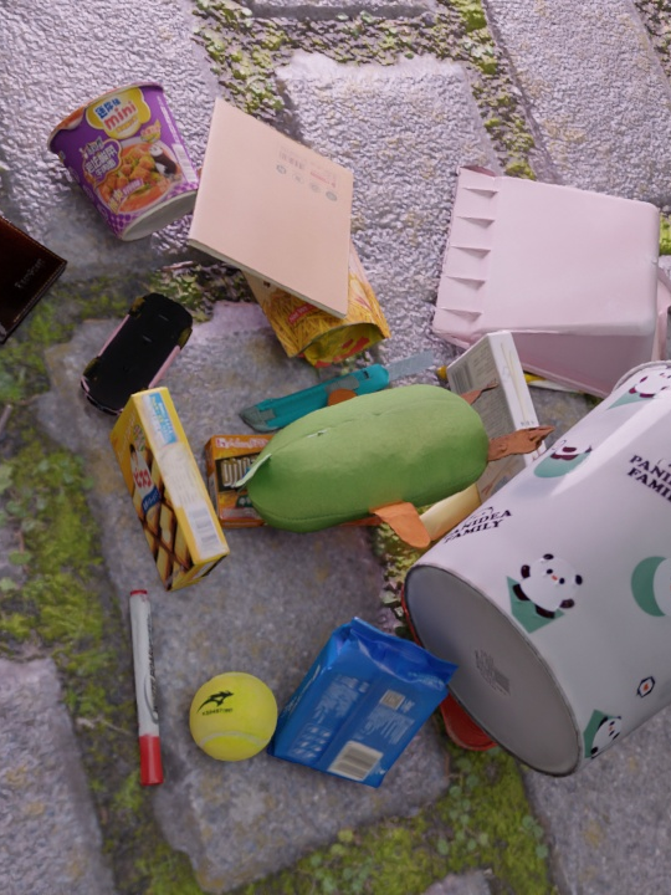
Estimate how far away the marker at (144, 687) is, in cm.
85.6
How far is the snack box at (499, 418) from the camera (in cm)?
100.7
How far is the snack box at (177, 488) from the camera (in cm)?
87.8
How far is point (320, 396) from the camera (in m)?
1.012
